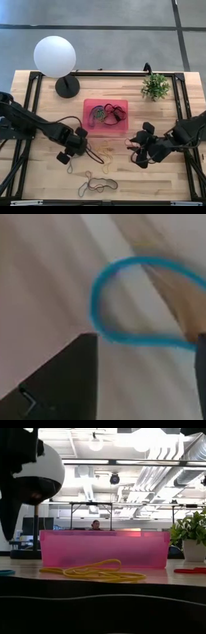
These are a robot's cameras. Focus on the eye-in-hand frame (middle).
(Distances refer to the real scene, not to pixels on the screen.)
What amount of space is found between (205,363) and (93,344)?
0.026 meters

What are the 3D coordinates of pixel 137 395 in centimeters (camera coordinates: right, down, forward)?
(1.3, 2.8, 16.0)

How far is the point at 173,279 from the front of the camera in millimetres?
152

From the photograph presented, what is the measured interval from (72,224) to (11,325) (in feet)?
0.141

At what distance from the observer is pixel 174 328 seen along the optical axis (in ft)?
0.509

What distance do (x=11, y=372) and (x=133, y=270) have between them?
5.9 centimetres

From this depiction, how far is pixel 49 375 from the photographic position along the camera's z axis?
0.081 metres

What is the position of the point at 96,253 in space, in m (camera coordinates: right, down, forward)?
(-0.002, -0.023, 0.153)

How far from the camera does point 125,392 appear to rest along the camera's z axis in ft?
0.525

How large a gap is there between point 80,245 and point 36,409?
9.4 centimetres

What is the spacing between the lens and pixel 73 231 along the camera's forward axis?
153 millimetres

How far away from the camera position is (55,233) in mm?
153

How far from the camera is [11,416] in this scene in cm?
6.6

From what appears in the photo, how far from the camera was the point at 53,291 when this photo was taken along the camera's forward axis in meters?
0.156

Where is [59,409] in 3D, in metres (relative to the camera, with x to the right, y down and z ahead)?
(-0.007, 0.014, 0.068)

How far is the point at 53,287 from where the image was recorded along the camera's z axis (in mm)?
156

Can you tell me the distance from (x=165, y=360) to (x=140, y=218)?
0.052m

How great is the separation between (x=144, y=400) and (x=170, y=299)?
0.038 m
